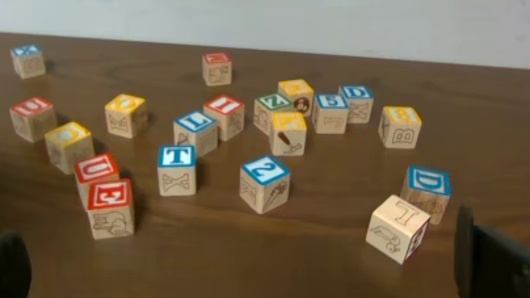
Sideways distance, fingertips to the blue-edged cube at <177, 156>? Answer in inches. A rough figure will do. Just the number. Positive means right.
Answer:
-2
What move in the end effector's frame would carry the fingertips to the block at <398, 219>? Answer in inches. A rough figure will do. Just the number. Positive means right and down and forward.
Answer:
+4, +5, +7
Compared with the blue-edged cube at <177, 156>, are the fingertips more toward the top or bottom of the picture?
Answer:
bottom
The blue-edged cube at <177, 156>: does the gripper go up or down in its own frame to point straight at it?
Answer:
down
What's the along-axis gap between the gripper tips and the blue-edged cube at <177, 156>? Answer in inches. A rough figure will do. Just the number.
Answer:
9
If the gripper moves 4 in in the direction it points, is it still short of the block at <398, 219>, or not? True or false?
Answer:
true
